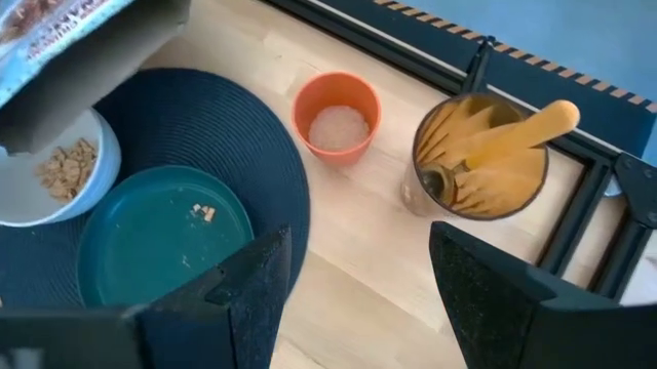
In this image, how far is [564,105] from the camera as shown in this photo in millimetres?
195

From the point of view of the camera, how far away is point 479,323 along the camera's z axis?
0.258ft

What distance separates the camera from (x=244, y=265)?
0.242 feet

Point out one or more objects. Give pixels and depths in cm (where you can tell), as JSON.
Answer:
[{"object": "utensil jar", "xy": [477, 158], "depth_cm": 28.2}, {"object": "metal spoon", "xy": [438, 185]}]

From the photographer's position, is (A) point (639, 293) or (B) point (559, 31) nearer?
(A) point (639, 293)

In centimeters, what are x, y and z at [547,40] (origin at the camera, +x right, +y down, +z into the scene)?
(88.8, -58.3, 133.4)

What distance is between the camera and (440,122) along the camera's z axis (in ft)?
0.847

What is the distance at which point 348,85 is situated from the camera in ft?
1.065

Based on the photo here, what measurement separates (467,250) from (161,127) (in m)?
0.428

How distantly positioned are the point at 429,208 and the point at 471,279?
0.233m

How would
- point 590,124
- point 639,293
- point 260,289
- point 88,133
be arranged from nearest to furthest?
1. point 260,289
2. point 639,293
3. point 88,133
4. point 590,124

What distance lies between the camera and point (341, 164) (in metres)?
0.378

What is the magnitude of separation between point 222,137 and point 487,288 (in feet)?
1.260

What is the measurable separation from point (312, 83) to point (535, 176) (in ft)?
0.644

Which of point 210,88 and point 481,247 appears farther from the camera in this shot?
point 210,88

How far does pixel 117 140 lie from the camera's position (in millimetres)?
383

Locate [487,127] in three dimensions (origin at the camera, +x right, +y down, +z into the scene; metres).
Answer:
(0.120, -0.043, 0.251)

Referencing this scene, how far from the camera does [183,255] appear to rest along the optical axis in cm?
38.2
